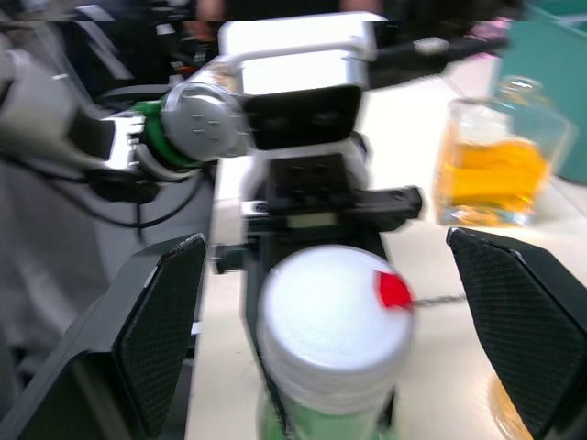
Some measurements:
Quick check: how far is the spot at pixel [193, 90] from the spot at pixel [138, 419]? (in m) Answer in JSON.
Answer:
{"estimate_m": 0.209}
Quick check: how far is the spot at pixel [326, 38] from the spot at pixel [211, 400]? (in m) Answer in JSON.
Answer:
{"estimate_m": 0.242}
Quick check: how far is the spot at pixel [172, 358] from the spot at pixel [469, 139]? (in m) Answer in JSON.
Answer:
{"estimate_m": 0.314}
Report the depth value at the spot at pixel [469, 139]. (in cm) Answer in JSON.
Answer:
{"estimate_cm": 31.5}
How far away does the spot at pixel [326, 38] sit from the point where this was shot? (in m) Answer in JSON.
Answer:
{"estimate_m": 0.111}
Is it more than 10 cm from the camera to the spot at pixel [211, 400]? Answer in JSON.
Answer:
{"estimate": true}
